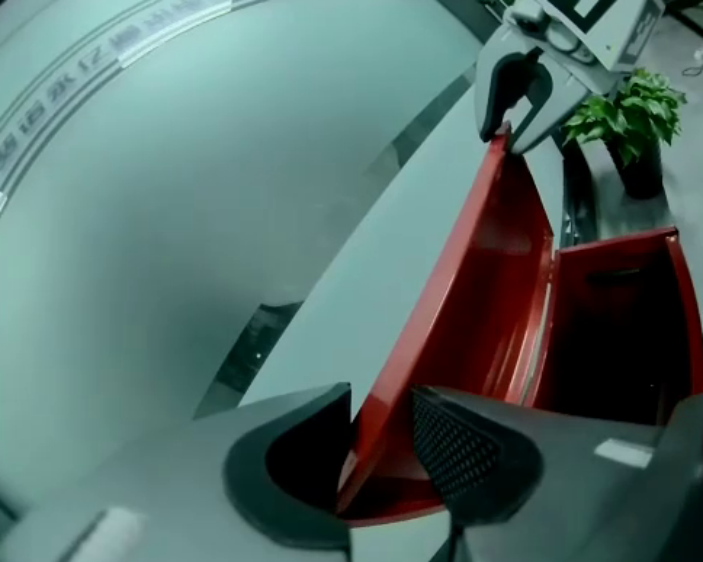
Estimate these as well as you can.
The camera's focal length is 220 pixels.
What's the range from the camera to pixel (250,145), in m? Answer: around 0.236 metres
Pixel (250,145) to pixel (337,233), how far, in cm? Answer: around 15.6 centimetres
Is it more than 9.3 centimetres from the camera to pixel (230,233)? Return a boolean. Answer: true
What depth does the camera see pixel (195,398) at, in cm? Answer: around 20.2 centimetres
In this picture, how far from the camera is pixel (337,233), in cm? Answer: around 27.5 centimetres
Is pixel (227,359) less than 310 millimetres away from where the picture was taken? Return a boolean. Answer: true
